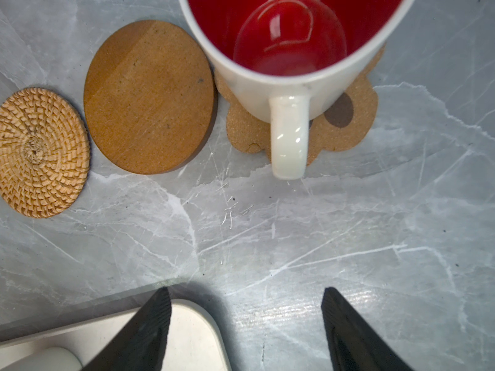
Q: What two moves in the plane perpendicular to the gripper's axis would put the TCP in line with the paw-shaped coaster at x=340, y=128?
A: Right: 6.5 centimetres, up: 5.2 centimetres.
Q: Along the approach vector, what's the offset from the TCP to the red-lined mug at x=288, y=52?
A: ~10.7 centimetres.
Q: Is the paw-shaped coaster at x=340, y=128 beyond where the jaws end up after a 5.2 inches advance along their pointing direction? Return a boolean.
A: False
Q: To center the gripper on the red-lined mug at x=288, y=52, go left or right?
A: Right.
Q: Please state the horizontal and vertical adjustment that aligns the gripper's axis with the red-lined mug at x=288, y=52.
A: Right: 3.0 centimetres, up: 9.7 centimetres.
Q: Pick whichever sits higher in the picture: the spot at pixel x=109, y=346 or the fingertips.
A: The fingertips.
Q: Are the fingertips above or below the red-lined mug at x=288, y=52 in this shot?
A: Below.
